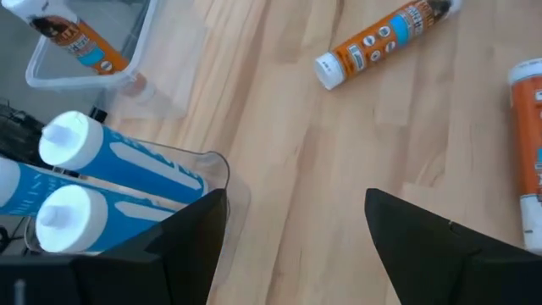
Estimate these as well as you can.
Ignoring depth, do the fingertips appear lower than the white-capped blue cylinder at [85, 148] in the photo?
yes
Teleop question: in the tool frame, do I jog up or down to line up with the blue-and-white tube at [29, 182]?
down
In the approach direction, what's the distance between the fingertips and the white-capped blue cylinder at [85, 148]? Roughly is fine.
0.11 meters
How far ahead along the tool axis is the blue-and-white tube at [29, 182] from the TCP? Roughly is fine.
0.13 meters
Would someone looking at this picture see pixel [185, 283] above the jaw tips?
no
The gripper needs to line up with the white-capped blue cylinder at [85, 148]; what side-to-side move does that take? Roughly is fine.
0.16 meters to the left
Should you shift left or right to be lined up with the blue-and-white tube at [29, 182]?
left
